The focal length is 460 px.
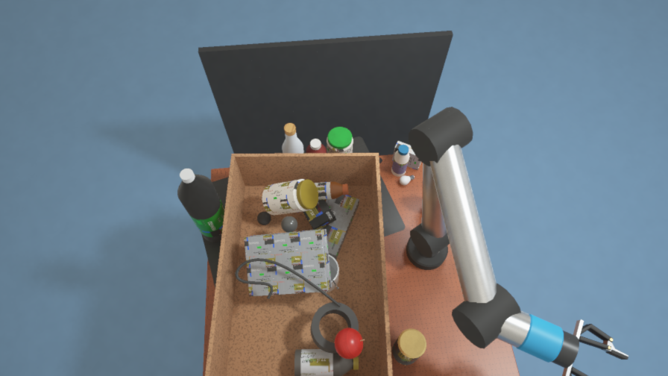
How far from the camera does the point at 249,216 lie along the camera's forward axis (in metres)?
1.33

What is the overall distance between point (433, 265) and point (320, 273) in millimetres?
329

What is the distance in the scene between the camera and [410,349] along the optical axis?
1.04m

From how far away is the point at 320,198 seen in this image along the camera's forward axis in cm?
124.5

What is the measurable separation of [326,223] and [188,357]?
1129 mm

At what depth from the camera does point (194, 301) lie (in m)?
2.08

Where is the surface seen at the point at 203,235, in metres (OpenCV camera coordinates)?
(-0.367, 0.133, 1.278)

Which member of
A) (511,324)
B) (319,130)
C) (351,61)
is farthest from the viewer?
(319,130)

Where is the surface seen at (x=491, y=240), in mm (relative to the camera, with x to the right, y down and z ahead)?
(770, 257, 2225)

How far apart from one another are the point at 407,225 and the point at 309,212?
11.40 inches

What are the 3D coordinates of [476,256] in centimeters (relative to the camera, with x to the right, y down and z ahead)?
(26.4, 12.6, 84.2)

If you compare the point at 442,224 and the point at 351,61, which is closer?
the point at 442,224

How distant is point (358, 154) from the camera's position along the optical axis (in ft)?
4.06

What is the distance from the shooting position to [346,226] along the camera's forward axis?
4.183 ft

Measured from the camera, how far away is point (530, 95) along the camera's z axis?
265.9cm

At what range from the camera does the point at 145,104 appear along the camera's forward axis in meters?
2.63

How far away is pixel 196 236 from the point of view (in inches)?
87.93

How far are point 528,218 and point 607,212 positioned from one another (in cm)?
40.5

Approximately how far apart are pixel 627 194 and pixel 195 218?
2.21 metres

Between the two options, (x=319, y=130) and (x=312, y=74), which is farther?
(x=319, y=130)

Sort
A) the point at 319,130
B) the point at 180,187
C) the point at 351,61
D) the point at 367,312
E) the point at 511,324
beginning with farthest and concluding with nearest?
the point at 319,130
the point at 351,61
the point at 367,312
the point at 180,187
the point at 511,324

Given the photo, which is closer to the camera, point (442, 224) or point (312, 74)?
point (442, 224)

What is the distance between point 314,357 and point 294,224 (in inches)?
12.80
